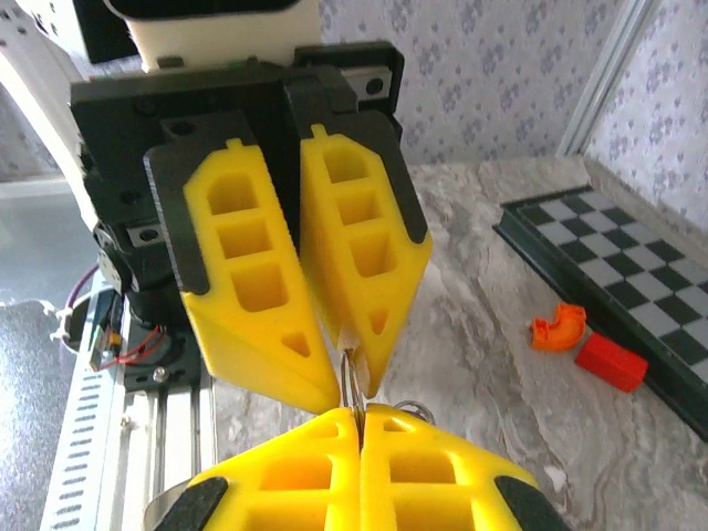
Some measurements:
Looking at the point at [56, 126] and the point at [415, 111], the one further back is the point at [415, 111].
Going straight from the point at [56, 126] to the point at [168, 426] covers 0.276 m.
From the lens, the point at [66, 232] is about 0.563 m away.
